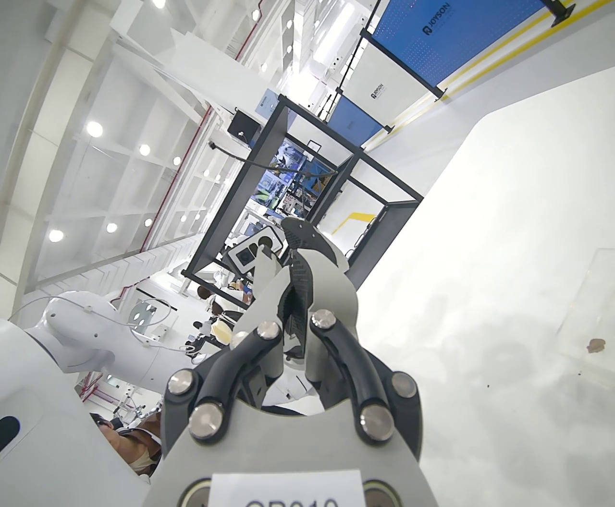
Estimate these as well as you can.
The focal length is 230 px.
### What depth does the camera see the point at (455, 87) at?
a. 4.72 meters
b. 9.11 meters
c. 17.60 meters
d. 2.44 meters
d

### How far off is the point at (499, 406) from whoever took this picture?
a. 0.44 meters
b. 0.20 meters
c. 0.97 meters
b

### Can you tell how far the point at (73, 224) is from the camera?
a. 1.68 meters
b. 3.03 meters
b

